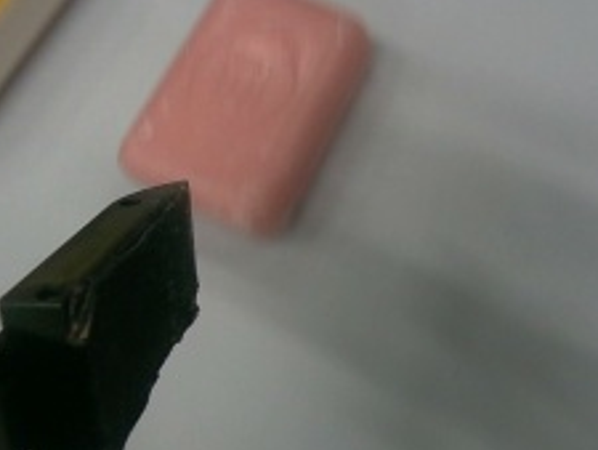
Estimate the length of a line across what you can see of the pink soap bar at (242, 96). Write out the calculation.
Actual size ≈ 5.4 cm
Edge pixels: (172, 61), (329, 139)
Apparent size = √((329 - 172)² + (139 - 61)²) = 175 px
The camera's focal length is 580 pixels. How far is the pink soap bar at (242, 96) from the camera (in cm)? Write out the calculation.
Depth = focal length × actual size / apparent size = 580 × 5.4 / 175 = 17.9 cm
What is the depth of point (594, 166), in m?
0.191
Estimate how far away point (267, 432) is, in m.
0.172
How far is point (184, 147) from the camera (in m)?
0.168
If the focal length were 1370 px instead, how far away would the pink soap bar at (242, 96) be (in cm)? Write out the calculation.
Depth = focal length × actual size / apparent size = 1370 × 5.4 / 175 = 42.3 cm
